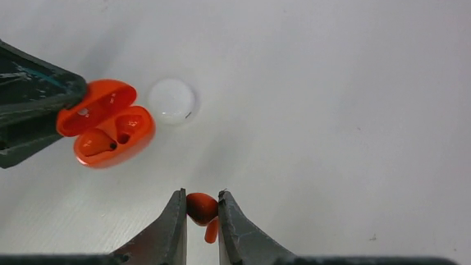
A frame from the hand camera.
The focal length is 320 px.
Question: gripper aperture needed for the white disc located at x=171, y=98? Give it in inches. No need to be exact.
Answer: I'd say 2 in.

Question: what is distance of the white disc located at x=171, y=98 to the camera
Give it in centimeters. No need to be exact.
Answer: About 32 cm from the camera.

